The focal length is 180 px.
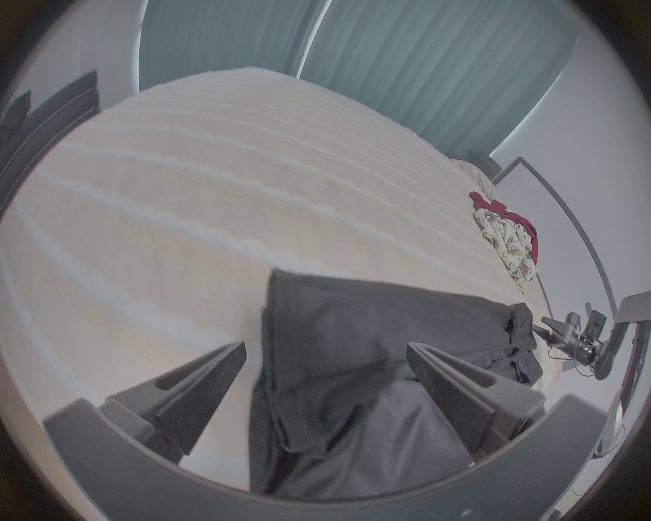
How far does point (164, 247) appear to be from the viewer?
11.1cm

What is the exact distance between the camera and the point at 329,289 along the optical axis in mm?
145

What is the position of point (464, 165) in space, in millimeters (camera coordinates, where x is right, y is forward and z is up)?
(1073, 1026, 726)

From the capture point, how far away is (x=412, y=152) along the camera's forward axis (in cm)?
55.2

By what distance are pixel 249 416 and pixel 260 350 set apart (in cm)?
4.3

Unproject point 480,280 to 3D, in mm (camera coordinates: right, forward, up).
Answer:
(311, 278, -39)

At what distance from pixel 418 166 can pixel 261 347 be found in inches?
23.70

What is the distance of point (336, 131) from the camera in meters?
0.36

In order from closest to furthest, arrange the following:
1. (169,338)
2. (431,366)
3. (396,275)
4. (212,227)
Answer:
1. (431,366)
2. (169,338)
3. (212,227)
4. (396,275)

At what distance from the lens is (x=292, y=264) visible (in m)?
0.15

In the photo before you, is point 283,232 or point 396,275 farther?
point 396,275

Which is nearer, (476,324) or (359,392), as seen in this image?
(359,392)

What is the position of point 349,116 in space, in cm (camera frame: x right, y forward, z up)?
(8.5, 49.7, 49.1)

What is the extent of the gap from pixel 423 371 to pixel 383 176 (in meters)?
0.33

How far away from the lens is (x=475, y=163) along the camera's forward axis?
48.69 inches

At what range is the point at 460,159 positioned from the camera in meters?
1.32

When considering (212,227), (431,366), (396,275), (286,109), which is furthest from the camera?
(286,109)

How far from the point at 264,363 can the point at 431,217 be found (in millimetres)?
354

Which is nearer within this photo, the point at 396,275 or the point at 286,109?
the point at 396,275

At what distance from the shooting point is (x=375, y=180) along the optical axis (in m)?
0.29

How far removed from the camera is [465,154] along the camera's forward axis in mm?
1266

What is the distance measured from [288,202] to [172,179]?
134mm

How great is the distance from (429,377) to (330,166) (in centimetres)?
28.1
